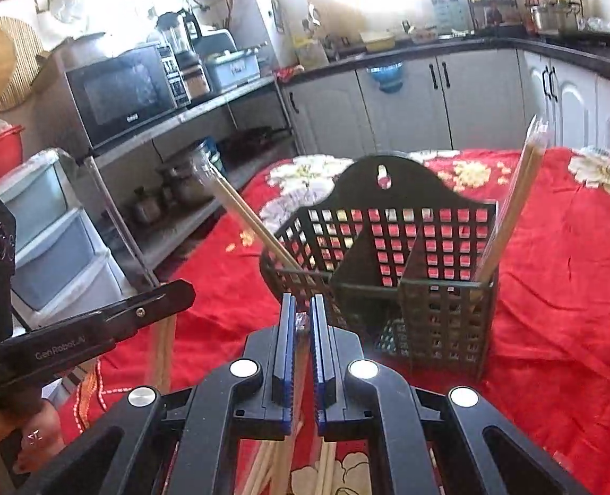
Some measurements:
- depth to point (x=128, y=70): 82.5 centimetres
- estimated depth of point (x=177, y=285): 18.1 centimetres
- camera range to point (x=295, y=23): 180.9 centimetres
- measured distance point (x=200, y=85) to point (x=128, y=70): 34.6 centimetres
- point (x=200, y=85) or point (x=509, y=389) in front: point (x=509, y=389)
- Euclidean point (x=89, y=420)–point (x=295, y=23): 229.5 centimetres
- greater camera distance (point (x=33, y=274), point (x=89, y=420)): point (x=33, y=274)
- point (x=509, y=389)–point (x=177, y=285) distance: 24.7 centimetres
